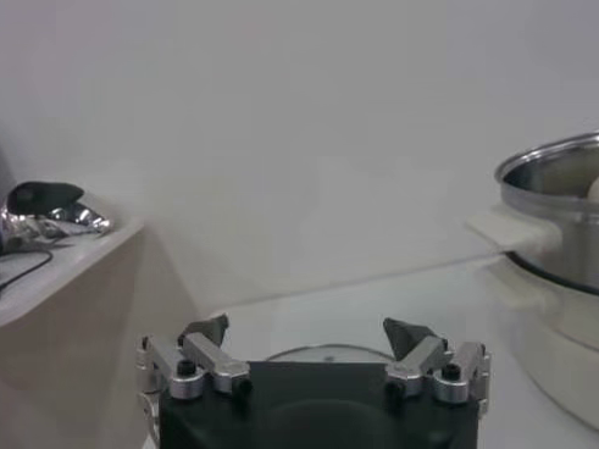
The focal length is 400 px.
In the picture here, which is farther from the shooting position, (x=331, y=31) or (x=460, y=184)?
(x=460, y=184)

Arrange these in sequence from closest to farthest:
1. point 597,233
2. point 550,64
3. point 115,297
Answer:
point 597,233 → point 550,64 → point 115,297

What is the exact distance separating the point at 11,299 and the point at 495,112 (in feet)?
2.33

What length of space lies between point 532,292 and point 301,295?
43.8 cm

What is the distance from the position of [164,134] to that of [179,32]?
165mm

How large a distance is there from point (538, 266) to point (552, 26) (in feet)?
1.44

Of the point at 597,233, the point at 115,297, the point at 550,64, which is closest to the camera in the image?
the point at 597,233

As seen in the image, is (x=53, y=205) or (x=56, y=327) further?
(x=56, y=327)

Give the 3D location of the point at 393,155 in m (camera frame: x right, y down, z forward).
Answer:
(0.155, -0.114, 0.665)

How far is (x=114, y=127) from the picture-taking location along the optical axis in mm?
684

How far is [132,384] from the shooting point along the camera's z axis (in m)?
0.83

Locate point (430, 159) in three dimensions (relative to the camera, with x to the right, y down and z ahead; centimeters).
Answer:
(21.5, -10.7, 66.4)

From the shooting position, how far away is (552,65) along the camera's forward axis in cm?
61.0

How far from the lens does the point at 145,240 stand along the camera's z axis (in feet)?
2.42

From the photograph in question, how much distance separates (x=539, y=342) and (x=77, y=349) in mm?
827

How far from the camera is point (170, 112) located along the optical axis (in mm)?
670

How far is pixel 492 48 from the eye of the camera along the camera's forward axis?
24.00 inches

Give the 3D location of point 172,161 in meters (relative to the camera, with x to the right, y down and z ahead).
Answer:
(-0.221, -0.109, 0.693)

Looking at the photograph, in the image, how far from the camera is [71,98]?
2.219 ft

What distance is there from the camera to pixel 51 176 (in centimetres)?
71.8

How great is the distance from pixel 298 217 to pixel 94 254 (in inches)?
12.92

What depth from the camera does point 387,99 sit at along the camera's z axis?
0.64 meters
